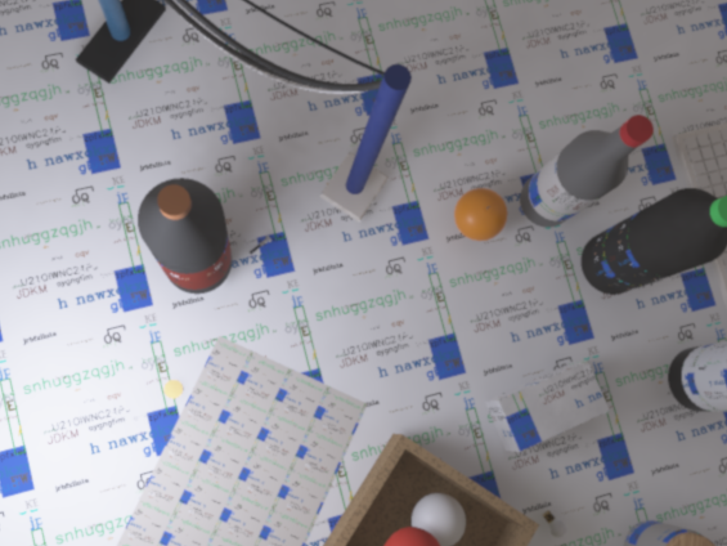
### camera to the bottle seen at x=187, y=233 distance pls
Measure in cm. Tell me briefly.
The bottle seen at x=187, y=233 sits about 85.1 centimetres away.

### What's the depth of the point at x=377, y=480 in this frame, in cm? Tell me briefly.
About 102.2 centimetres from the camera.

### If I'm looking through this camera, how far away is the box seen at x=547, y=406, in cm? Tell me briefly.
About 107.0 centimetres from the camera.

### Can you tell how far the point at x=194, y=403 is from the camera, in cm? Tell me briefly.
108.6 centimetres from the camera.

